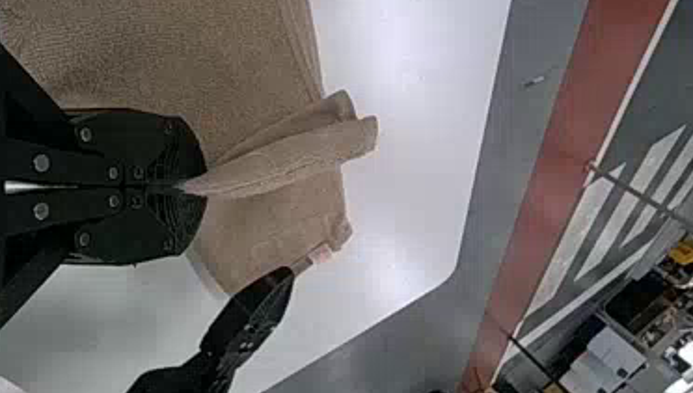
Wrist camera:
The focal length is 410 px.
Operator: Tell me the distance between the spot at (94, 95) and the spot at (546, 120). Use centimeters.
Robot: 254.0 centimeters
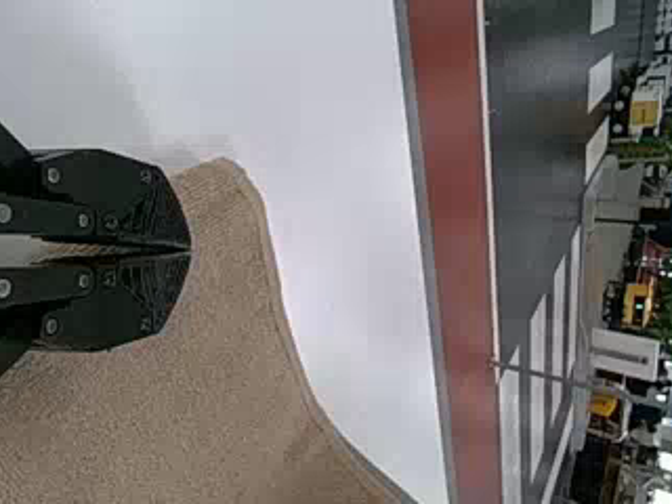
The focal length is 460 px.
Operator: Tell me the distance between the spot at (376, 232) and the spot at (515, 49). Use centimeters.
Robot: 335.9 centimeters
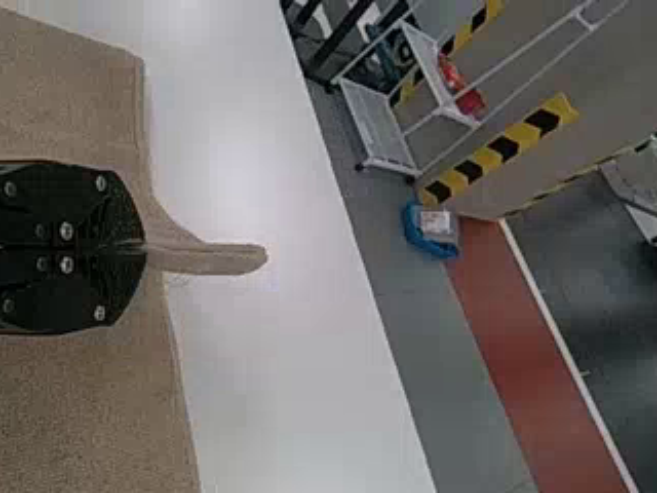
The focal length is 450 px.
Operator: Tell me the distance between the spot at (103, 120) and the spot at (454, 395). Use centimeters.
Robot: 179.4 centimeters
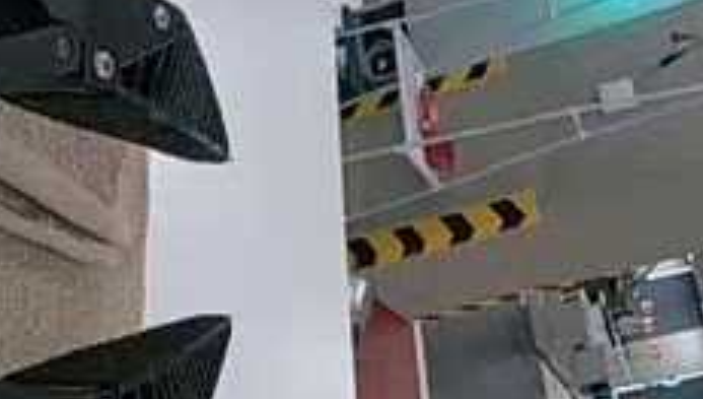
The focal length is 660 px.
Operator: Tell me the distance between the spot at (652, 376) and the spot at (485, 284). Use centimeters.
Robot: 1001.7 centimeters
